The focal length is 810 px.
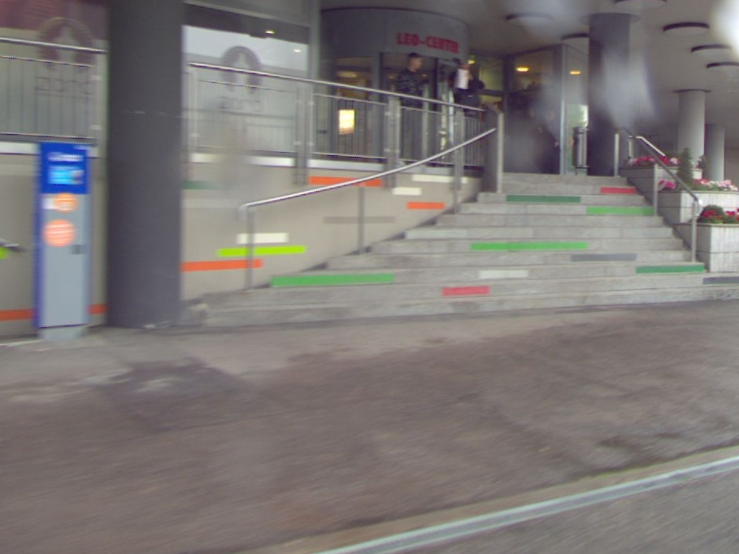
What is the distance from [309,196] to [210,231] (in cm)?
147

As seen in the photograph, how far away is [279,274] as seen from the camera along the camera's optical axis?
9850mm

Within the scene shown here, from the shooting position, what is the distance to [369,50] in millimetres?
15057

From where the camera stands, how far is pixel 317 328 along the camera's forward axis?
894 cm

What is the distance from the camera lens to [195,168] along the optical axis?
30.7 feet

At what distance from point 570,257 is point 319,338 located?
496 centimetres

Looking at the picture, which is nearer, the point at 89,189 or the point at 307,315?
the point at 89,189

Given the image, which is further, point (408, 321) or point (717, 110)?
point (717, 110)

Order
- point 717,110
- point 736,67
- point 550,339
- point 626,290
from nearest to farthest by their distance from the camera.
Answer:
1. point 550,339
2. point 626,290
3. point 736,67
4. point 717,110

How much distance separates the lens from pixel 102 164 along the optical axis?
8.68 m

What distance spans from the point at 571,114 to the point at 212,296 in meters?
12.1

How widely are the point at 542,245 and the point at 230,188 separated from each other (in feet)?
15.7

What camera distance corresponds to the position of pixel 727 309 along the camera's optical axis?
10.7 metres

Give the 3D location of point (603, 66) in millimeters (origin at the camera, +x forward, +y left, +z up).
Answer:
(15120, -4546, 3927)

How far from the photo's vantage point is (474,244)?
11.4 meters

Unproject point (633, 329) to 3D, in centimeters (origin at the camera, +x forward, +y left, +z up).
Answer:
(913, -304, -58)

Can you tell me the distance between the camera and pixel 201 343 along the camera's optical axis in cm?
806

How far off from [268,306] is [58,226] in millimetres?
2441

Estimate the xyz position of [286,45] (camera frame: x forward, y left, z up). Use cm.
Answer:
(1490, 153, 415)

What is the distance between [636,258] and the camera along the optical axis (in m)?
12.2

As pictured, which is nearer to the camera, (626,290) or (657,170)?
(626,290)

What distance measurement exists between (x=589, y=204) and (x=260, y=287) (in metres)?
6.15

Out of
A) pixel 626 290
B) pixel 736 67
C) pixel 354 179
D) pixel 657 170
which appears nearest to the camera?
pixel 354 179
